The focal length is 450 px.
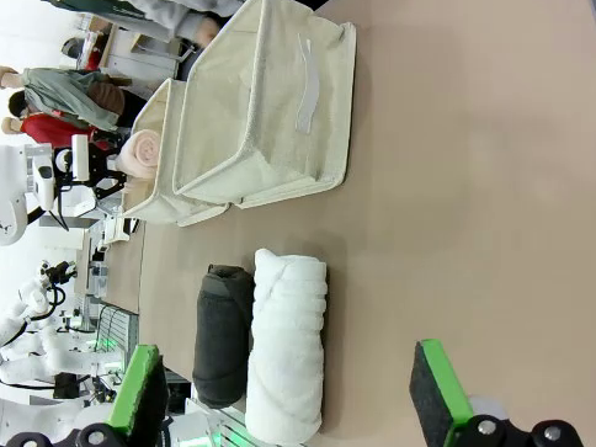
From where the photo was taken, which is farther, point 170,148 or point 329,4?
point 170,148

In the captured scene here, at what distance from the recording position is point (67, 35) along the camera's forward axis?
14.447 ft

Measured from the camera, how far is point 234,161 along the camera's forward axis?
1.545 feet

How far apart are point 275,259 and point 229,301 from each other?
15.6 cm

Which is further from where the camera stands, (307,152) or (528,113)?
(307,152)

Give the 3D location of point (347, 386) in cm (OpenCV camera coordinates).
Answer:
(5.4, 17.4, 45.5)

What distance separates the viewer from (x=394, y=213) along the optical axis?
43.9 centimetres

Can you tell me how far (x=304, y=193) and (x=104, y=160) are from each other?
0.42m

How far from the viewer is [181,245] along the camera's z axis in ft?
3.18

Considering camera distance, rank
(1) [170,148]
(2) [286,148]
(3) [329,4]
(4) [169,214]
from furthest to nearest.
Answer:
(4) [169,214] → (1) [170,148] → (3) [329,4] → (2) [286,148]

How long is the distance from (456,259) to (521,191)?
83mm

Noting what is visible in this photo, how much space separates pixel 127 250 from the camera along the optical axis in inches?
98.28

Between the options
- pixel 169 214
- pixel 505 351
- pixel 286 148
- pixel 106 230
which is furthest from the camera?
pixel 106 230

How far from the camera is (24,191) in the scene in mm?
679

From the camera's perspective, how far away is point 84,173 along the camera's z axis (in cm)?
69.7

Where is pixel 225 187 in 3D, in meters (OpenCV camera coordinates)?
(-0.094, -0.047, 0.579)

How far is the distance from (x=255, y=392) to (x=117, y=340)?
2.25 meters

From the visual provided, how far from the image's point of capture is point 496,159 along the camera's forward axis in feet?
1.13

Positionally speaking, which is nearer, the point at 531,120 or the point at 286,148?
the point at 531,120

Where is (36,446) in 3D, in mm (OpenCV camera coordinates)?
(-63, 53, 84)

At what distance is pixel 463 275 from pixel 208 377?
0.40m

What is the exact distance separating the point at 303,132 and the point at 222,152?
26.3cm

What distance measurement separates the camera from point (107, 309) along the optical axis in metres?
2.79
